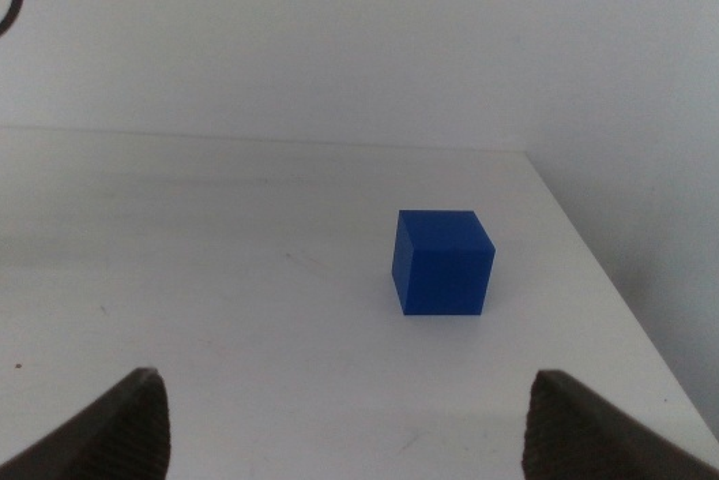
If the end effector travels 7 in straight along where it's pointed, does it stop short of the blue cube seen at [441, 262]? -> yes
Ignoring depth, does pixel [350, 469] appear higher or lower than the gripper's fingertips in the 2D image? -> In the 2D image, pixel [350, 469] appears lower than the gripper's fingertips.
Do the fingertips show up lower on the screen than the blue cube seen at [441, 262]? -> Yes.
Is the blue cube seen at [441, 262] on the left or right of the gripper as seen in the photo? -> Right, I think.
